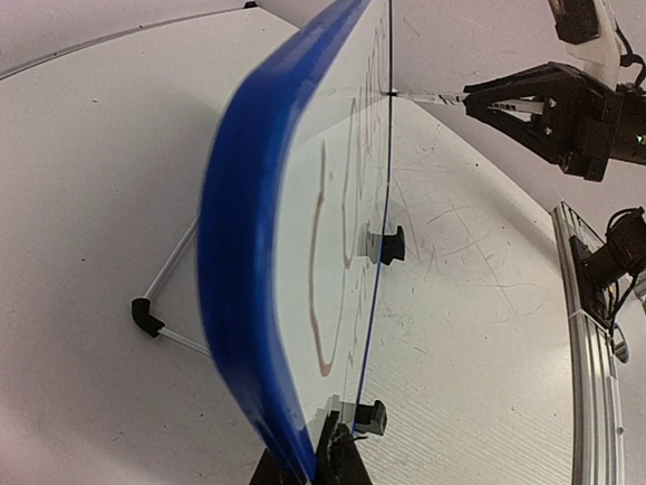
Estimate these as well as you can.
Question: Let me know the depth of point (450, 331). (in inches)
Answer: about 12.8 inches

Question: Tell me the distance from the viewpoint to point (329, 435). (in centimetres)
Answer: about 8.2 centimetres

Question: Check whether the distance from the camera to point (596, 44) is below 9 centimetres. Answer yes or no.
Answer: no

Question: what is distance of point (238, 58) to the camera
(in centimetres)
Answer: about 46.6 centimetres

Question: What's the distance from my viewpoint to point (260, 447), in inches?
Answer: about 7.7 inches

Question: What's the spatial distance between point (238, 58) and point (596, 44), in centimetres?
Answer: about 42.5 centimetres

